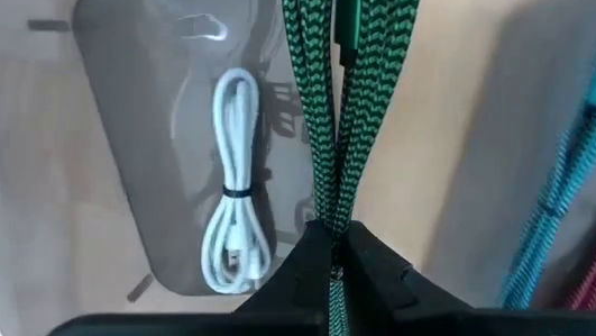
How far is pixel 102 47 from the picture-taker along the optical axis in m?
0.184

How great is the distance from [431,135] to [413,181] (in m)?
0.025

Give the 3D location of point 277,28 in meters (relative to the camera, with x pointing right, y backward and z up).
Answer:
(-0.009, -0.167, 0.063)

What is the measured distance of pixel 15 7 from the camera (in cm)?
18.5

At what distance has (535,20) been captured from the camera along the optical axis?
15.0 centimetres

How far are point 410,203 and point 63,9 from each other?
7.84 inches

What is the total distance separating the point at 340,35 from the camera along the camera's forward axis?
0.081 m

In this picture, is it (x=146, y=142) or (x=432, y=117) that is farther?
(x=146, y=142)

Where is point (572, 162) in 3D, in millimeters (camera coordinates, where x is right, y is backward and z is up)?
(115, -150, 2)

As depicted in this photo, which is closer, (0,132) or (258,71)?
(258,71)

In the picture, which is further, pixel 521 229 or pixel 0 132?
pixel 0 132

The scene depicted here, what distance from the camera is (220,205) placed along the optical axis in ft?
0.634

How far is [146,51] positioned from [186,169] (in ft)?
0.207

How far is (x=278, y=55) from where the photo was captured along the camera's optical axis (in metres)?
0.171

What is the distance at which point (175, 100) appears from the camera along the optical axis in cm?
18.7

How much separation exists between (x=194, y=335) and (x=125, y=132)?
188mm

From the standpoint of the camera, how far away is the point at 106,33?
0.181m

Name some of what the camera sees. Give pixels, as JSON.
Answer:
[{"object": "white cable", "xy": [232, 182]}, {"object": "green USB-C cable", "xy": [350, 92]}]
